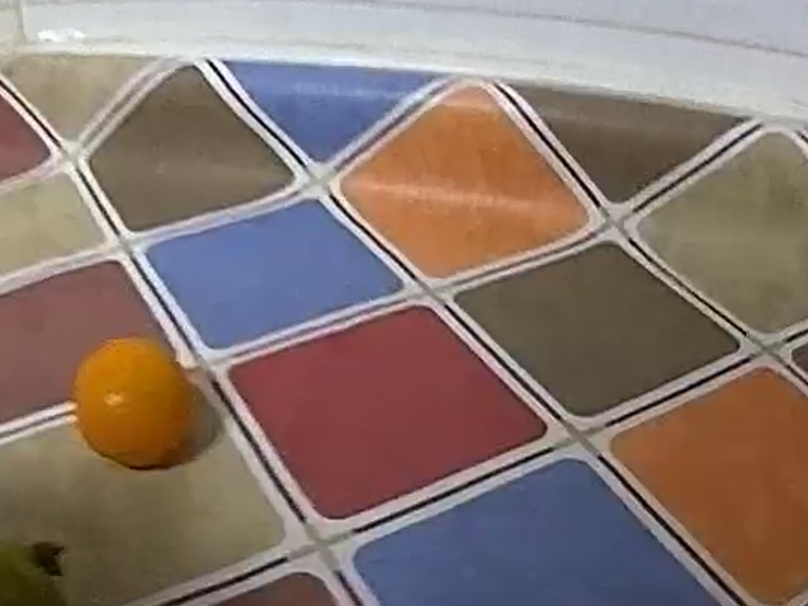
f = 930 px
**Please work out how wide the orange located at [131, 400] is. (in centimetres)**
Roughly 3.1 cm.

